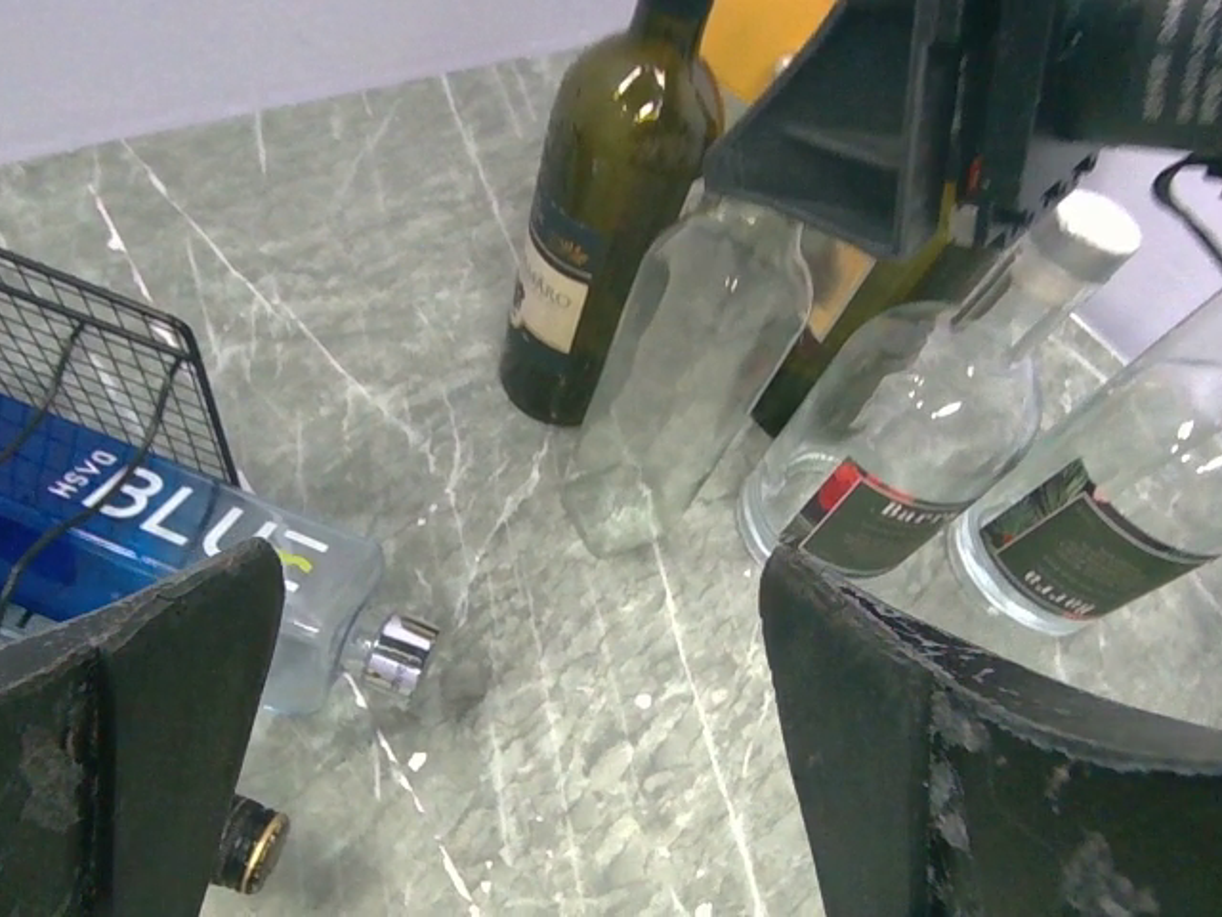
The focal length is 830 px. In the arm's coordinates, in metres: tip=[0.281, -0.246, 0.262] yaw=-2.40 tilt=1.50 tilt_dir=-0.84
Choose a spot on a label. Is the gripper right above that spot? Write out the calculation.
Label: pixel (1074, 554)
Where the gripper would land: (417, 838)
Offset right in the image ≈ 0.305 m
Offset up in the image ≈ 0.130 m
Image right, in the arm's axes = (cos(yaw), sin(yaw)) = (cos(-2.40), sin(-2.40)) = (-0.737, -0.675)
Image up, in the arm's axes = (-sin(yaw), cos(yaw)) = (0.675, -0.737)
Move = offset right × image right + offset up × image up = 0.305 × (-0.737, -0.675) + 0.130 × (0.675, -0.737) = (-0.137, -0.302) m
New position = tip + move = (0.281, -0.246) + (-0.137, -0.302) = (0.144, -0.548) m
Length of the move = √((-0.137)² + (-0.302)²) = 0.332 m
Lined up (within 0.02 m)? 0.332 ≥ 0.02, so no
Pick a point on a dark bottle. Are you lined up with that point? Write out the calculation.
Dark bottle: pixel (634, 123)
Where the gripper would land: (417, 838)
Offset right in the image ≈ 0.047 m
Offset up in the image ≈ 0.229 m
Image right, in the arm's axes = (cos(yaw), sin(yaw)) = (cos(-2.40), sin(-2.40)) = (-0.737, -0.675)
Image up, in the arm's axes = (-sin(yaw), cos(yaw)) = (0.675, -0.737)
Move = offset right × image right + offset up × image up = 0.047 × (-0.737, -0.675) + 0.229 × (0.675, -0.737) = (0.120, -0.200) m
New position = tip + move = (0.281, -0.246) + (0.120, -0.200) = (0.401, -0.446) m
Length of the move = √(0.120² + (-0.200)²) = 0.233 m
Lined up (within 0.02 m)? 0.233 ≥ 0.02, so no
